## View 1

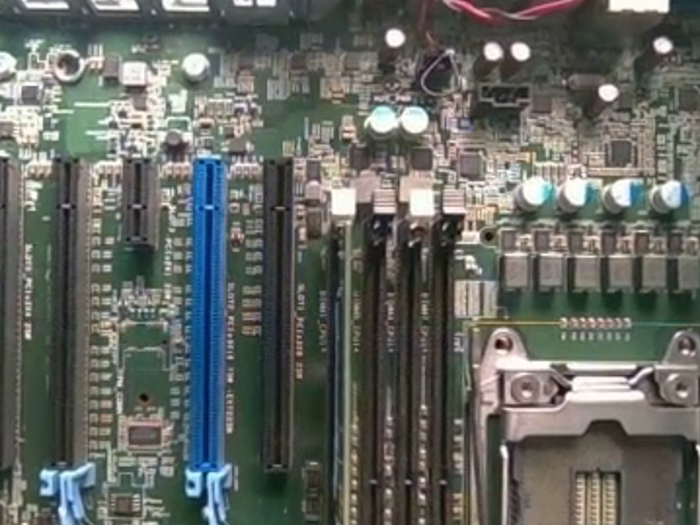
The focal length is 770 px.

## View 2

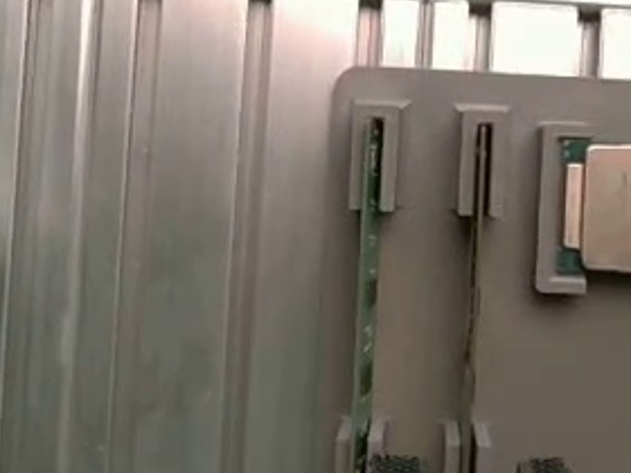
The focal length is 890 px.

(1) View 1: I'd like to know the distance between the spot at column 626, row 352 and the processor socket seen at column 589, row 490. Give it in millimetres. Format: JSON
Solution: {"answer_mm": 43}
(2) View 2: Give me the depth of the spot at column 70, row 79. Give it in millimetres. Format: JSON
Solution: {"answer_mm": 330}
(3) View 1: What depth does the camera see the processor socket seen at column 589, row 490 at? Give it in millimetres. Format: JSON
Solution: {"answer_mm": 229}
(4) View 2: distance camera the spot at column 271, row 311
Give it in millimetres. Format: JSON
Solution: {"answer_mm": 328}
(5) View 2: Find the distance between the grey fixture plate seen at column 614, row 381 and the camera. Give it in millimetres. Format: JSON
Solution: {"answer_mm": 310}
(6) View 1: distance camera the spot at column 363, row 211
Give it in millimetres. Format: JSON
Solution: {"answer_mm": 231}
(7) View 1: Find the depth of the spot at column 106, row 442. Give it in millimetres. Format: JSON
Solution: {"answer_mm": 223}
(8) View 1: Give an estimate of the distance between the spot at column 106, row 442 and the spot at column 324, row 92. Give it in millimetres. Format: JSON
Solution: {"answer_mm": 124}
